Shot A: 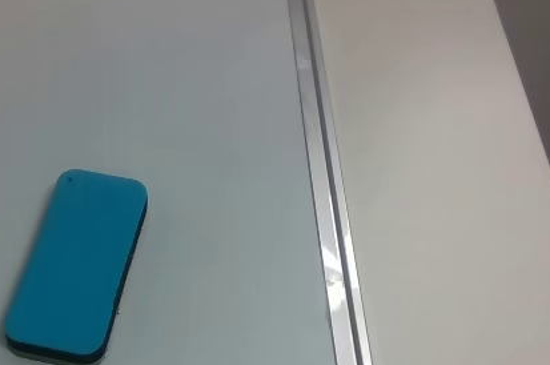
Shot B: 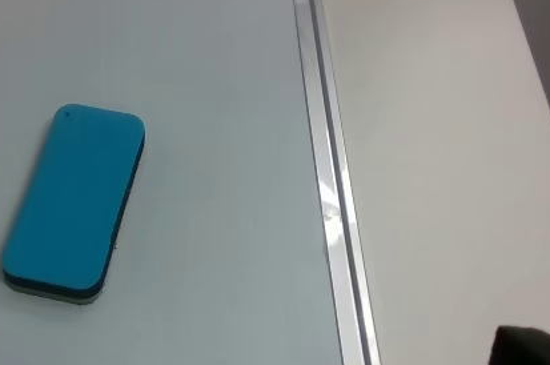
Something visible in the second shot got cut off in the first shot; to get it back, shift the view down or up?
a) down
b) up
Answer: a
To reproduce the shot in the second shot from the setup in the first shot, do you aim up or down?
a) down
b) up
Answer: a
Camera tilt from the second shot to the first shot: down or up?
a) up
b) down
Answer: a
